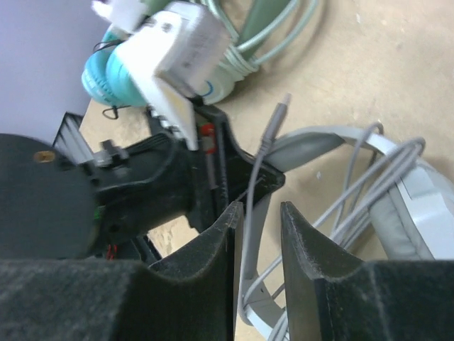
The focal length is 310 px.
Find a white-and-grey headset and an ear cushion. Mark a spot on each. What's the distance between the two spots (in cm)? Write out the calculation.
White-and-grey headset: at (425, 220), depth ≈ 16.5 cm
Ear cushion: at (397, 234), depth ≈ 17.5 cm
Gap in the image plane ≈ 1.4 cm
Depth gap = 17.5 − 16.5 = 1.0 cm
Straight-line distance = √(gap in the image plane² + depth gap²) = √(1.4² + 1.0²) = 1.7 cm
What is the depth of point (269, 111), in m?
0.347
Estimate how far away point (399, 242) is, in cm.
17.3
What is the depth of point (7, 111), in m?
0.566
